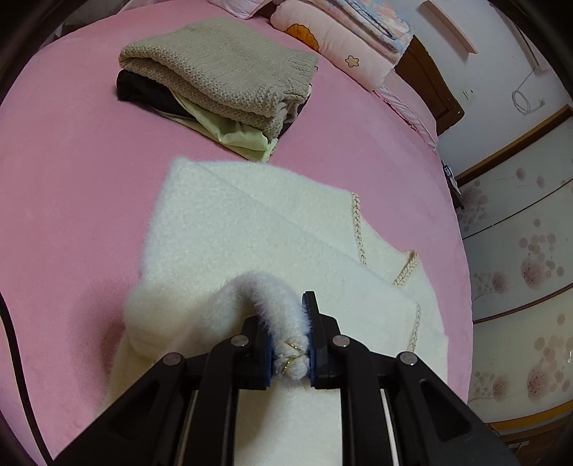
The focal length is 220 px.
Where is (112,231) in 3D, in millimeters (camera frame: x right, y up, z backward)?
(-150, 10, -147)

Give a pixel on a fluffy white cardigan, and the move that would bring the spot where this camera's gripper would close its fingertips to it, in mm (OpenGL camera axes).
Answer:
(272, 228), offset (-13, 49, -97)

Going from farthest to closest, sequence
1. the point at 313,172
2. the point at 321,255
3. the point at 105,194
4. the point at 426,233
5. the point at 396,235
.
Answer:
the point at 426,233, the point at 396,235, the point at 313,172, the point at 321,255, the point at 105,194

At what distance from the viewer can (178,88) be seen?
0.607 feet

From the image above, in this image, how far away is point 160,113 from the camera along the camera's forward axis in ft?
0.696

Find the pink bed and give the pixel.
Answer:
(71, 179)

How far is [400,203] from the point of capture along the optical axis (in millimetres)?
466

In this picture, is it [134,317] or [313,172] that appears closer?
[134,317]

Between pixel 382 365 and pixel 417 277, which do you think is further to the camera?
pixel 417 277

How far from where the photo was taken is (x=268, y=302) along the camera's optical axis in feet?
0.320

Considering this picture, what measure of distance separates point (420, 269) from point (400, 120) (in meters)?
0.946

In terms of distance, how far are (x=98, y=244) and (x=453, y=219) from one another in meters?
1.117

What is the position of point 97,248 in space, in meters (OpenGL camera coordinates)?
(-0.158, -0.005, -0.134)

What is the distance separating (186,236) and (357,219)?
0.240 metres

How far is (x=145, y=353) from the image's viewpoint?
121mm

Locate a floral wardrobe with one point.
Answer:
(519, 272)

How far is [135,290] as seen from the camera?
134 mm

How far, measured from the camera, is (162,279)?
0.145 meters

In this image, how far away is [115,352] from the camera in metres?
0.115

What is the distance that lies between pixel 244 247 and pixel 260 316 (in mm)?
114
